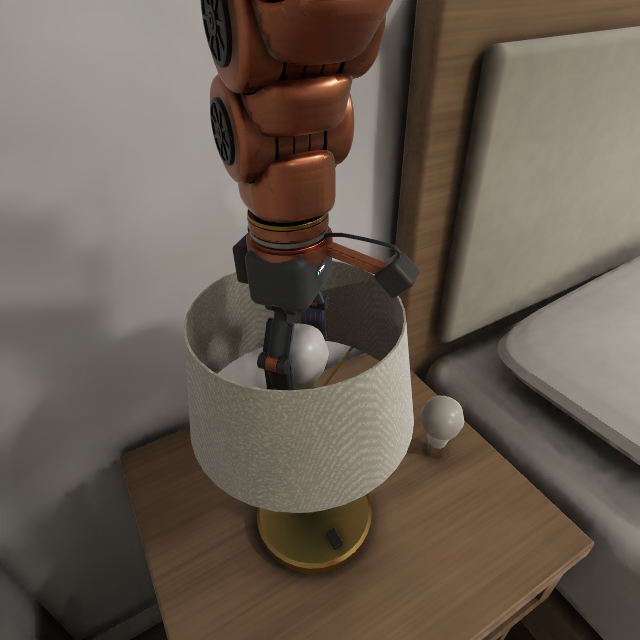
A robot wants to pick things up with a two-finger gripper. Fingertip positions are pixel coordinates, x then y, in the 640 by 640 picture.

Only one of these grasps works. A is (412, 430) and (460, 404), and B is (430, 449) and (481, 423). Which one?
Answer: A

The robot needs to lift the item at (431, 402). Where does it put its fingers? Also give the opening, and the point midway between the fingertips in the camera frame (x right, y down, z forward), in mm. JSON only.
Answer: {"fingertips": [[412, 413], [470, 429]], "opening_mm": 80, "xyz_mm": [169, 141, 633]}

